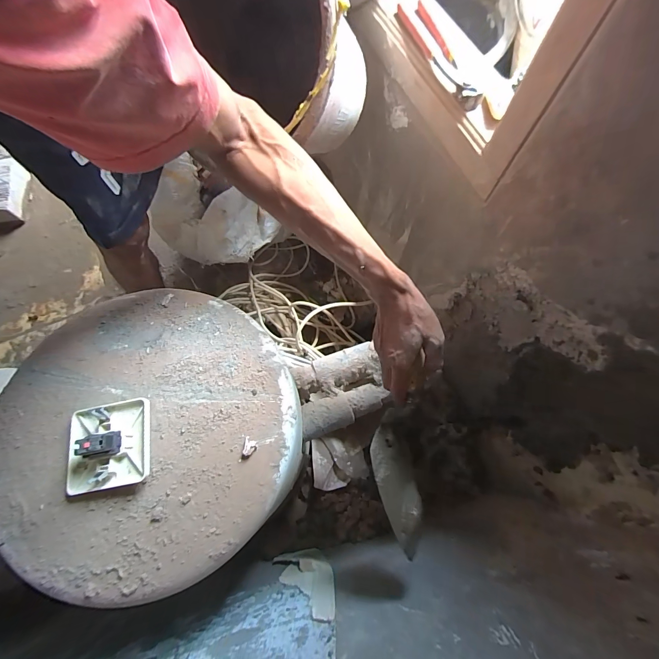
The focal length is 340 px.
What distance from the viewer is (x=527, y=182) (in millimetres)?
377

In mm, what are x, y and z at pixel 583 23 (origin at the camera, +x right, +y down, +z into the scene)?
(206, -248, 274)

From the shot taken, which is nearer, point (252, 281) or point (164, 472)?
point (164, 472)

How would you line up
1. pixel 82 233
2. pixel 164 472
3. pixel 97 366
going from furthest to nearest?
pixel 82 233, pixel 97 366, pixel 164 472

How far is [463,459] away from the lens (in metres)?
0.724

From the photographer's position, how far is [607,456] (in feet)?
1.329

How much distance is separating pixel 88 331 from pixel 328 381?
313mm

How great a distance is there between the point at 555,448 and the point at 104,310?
649mm

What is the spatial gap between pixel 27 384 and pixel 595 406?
660 mm

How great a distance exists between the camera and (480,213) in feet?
1.537

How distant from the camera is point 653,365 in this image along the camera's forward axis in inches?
12.35

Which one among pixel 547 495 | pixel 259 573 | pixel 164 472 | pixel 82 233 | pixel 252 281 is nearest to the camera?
pixel 164 472

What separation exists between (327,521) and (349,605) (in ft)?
1.013

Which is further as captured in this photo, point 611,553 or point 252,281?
point 252,281

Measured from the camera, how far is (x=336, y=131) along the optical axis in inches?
19.47

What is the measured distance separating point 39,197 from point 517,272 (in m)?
1.394

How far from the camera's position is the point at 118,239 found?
1.700 feet

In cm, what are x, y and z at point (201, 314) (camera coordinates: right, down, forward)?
(-16.0, -1.9, 42.1)

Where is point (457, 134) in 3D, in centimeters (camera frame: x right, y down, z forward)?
(17.4, -26.5, 45.9)

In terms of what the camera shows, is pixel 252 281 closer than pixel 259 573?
No

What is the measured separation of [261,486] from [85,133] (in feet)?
1.097

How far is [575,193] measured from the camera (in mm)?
326

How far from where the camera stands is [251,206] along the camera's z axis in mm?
824
